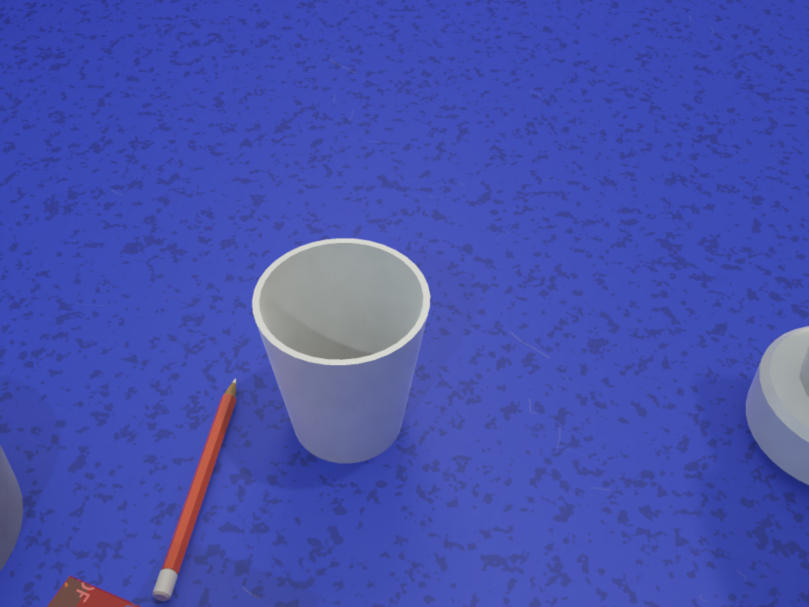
### Determine the distance from the pencil seen at (195, 497) to the cup seen at (342, 323).
Around 0.110 metres.

### Determine the distance from the surface at (61, 603) to the surface at (359, 443).
Around 0.162 metres.

### Determine the distance from the surface at (316, 77) to the surface at (101, 161).
Around 0.168 metres.

### Determine the distance from the surface at (345, 263) to the surface at (187, 525).
Around 0.142 metres.

